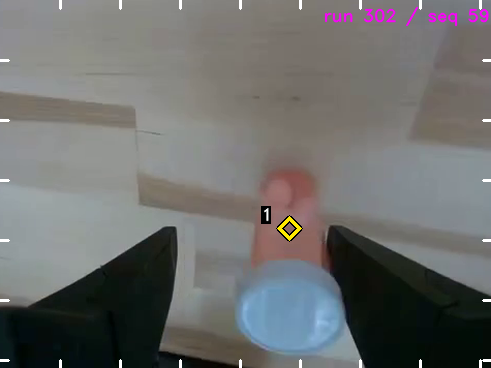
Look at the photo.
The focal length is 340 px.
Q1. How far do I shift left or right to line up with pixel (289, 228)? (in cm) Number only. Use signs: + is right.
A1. 1.1

